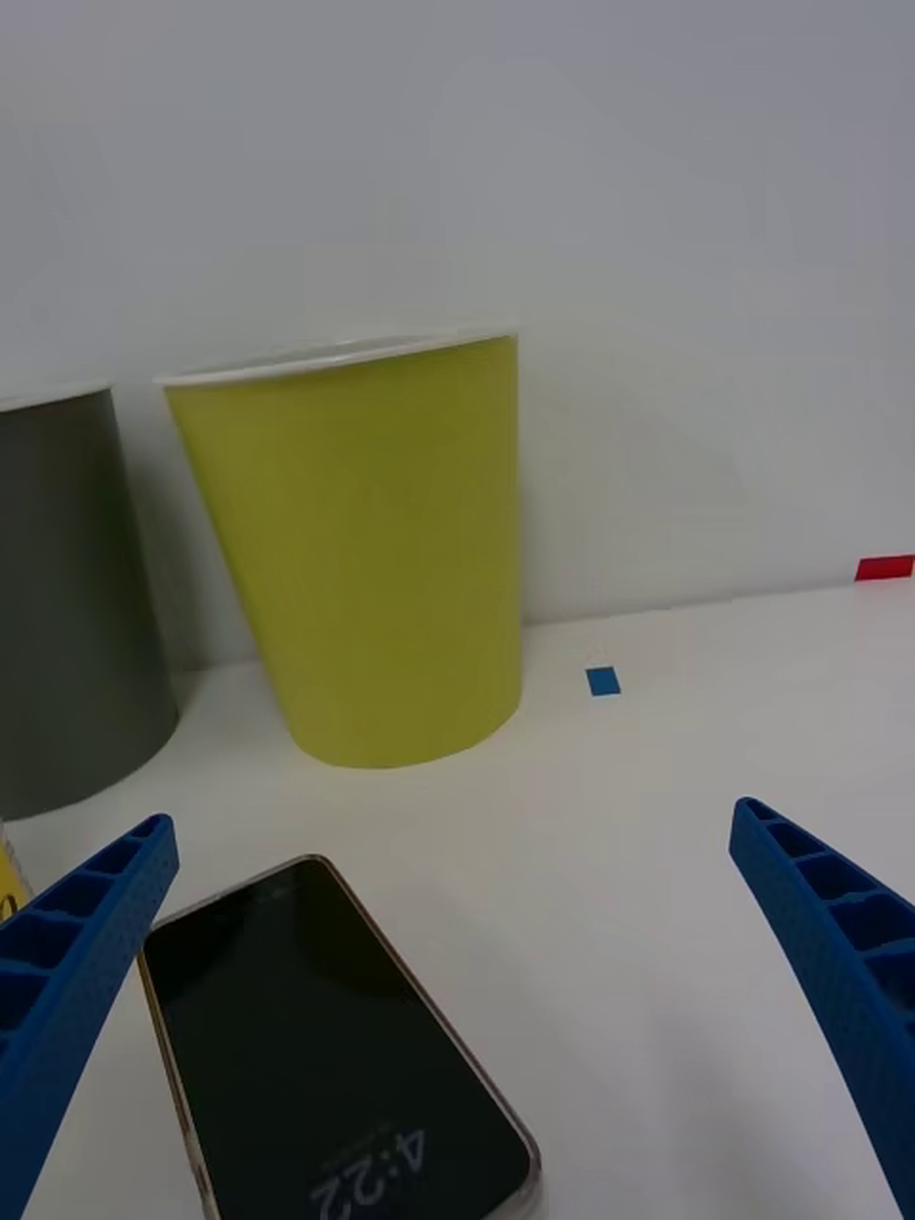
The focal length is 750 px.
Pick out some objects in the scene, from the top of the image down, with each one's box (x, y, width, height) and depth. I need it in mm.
1. yellow-green paper cup: [162, 332, 358, 434], 361 mm
2. dark gray paper cup: [0, 387, 177, 433], 431 mm
3. black smartphone: [139, 856, 400, 364], 223 mm

